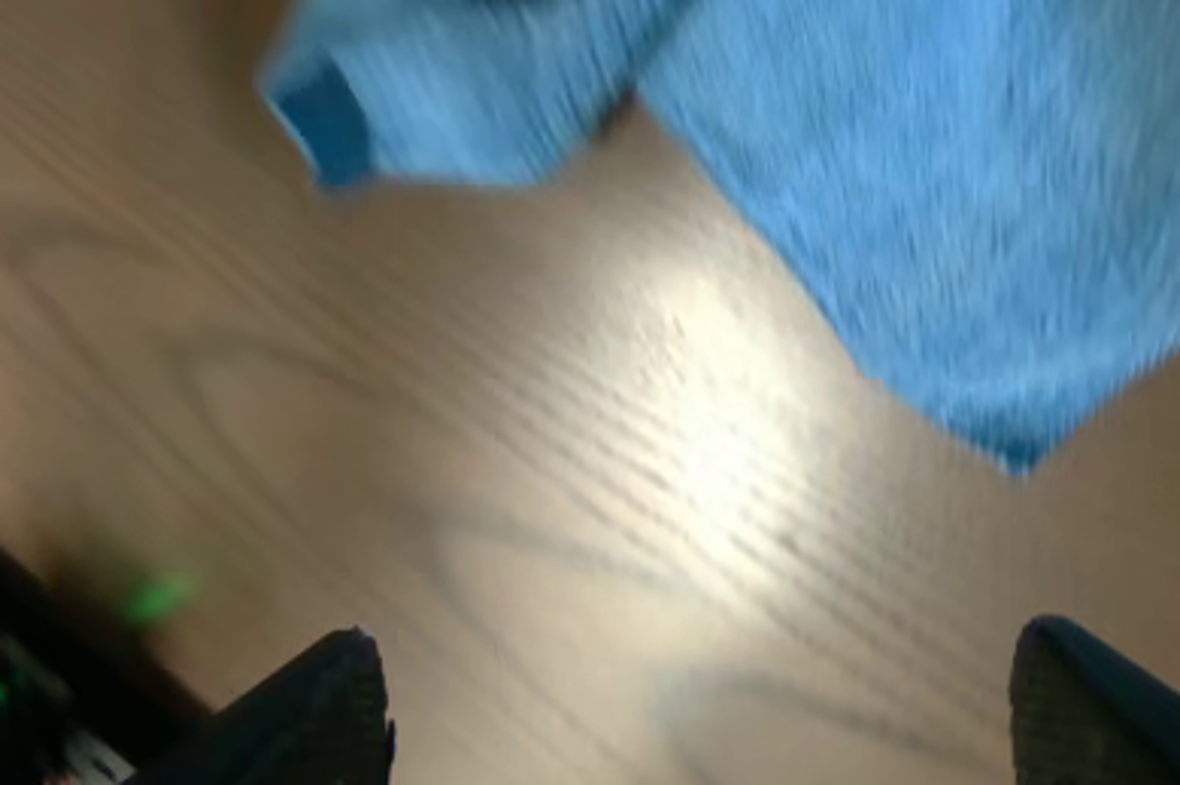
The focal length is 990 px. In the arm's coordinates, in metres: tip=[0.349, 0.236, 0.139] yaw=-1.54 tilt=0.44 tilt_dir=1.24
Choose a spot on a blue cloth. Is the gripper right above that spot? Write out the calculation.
Blue cloth: at (1014, 28)
Where the gripper would land: (939, 339)
Offset right in the image ≈ 0.011 m
Offset up in the image ≈ 0.066 m
Image right, in the arm's axes = (cos(yaw), sin(yaw)) = (cos(-1.54), sin(-1.54)) = (0.031, -1.000)
Image up, in the arm's axes = (-sin(yaw), cos(yaw)) = (1.000, 0.031)
Move = offset right × image right + offset up × image up = 0.011 × (0.031, -1.000) + 0.066 × (1.000, 0.031) = (0.066, -0.009) m
Goal = tip + move = (0.349, 0.236) + (0.066, -0.009) = (0.415, 0.227) m
Length of the move = √(0.066² + (-0.009)²) = 0.067 m
Lined up (within 0.02 m)? 0.067 ≥ 0.02, so no
